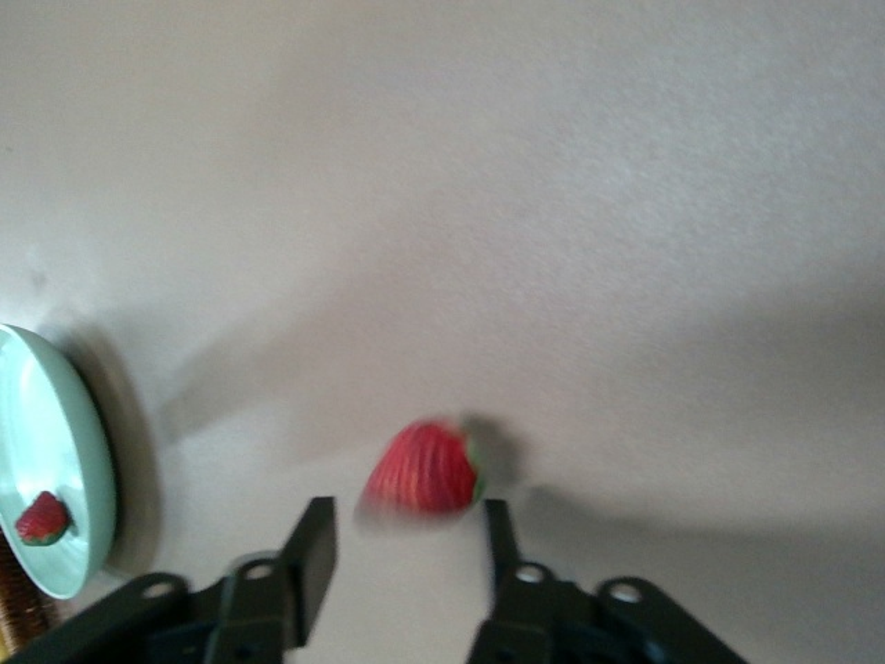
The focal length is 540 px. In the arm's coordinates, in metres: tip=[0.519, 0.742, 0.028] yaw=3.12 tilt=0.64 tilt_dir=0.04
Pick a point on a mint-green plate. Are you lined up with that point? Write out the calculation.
Mint-green plate: at (53, 446)
Going straight down, the gripper lands at: (413, 527)
Gap right in the picture ~ -0.381 m
Gap up in the picture ~ -0.060 m (measured in the arm's xy plane; from this camera angle, the point appears above the landing spot)
Picture right, in the arm's axes = (cos(yaw), sin(yaw)) = (cos(3.12), sin(3.12)) = (-1.000, 0.022)
Picture up, in the arm's axes = (-sin(yaw), cos(yaw)) = (-0.022, -1.000)
Move = gap right * picture right + gap up * picture up = -0.381 * (-1.000, 0.022) + (-0.060) * (-0.022, -1.000) = (0.382, 0.052) m
Goal = tip + move = (0.519, 0.742) + (0.382, 0.052) = (0.901, 0.794) m
Distance to move = sqrt(0.382**2 + 0.052**2) = 0.386 m
Lined up (within 0.02 m)? 0.386 >= 0.02, so no
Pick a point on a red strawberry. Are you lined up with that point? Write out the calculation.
Red strawberry: at (44, 522)
Going straight down, the gripper lands at: (413, 527)
Gap right in the picture ~ -0.372 m
Gap up in the picture ~ -0.114 m
Picture right, in the arm's axes = (cos(yaw), sin(yaw)) = (cos(3.12), sin(3.12)) = (-1.000, 0.022)
Picture up, in the arm's axes = (-sin(yaw), cos(yaw)) = (-0.022, -1.000)
Move = gap right * picture right + gap up * picture up = -0.372 * (-1.000, 0.022) + (-0.114) * (-0.022, -1.000) = (0.375, 0.106) m
Goal = tip + move = (0.519, 0.742) + (0.375, 0.106) = (0.894, 0.848) m
Distance to move = sqrt(0.375**2 + 0.106**2) = 0.390 m
Lined up (within 0.02 m)? 0.390 >= 0.02, so no
